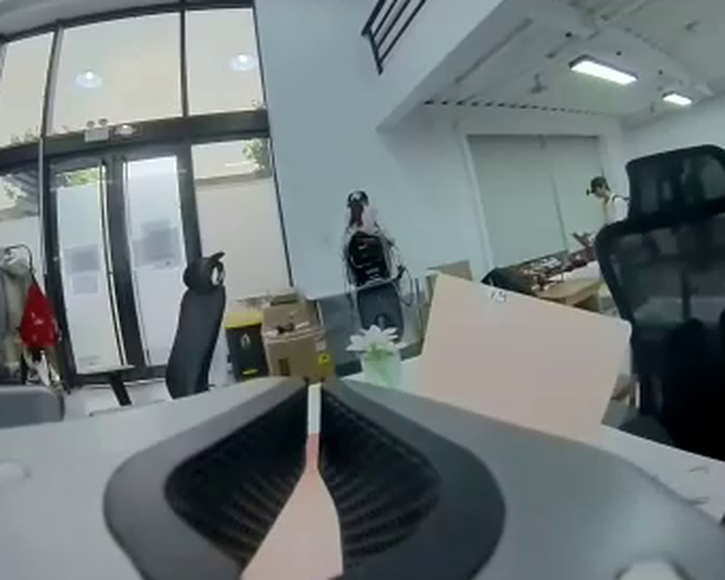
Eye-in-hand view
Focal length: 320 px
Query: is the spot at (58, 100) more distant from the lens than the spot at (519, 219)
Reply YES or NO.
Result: NO
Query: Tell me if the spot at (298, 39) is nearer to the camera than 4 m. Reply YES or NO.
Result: YES
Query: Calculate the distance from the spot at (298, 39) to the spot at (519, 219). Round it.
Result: 3.4 m
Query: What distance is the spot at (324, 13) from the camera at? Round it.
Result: 2.7 m
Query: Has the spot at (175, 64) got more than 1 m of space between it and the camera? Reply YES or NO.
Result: YES
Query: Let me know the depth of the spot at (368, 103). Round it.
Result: 3.0 m
